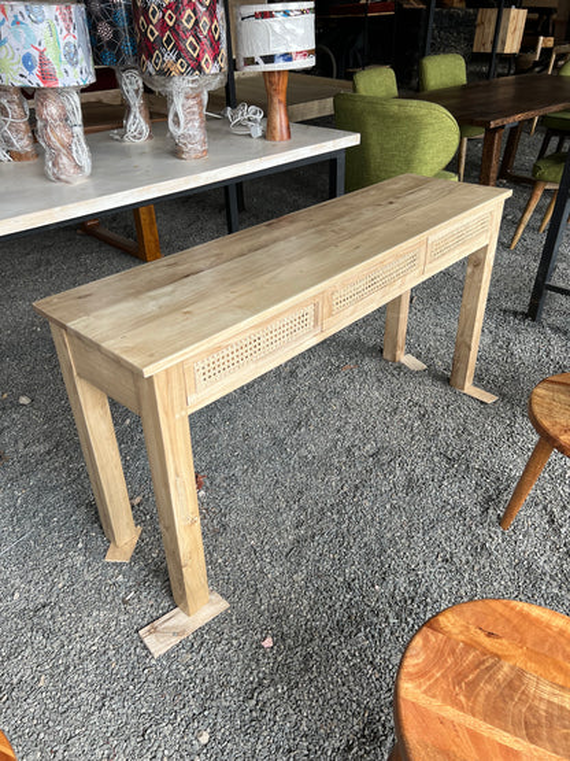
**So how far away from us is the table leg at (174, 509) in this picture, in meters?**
2.13

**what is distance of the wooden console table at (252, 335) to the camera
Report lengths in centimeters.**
212

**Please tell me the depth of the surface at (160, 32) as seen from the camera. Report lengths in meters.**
2.52

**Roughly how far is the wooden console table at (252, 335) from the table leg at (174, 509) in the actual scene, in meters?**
0.49

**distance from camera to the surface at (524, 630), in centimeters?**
178

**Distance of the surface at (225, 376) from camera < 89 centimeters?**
no

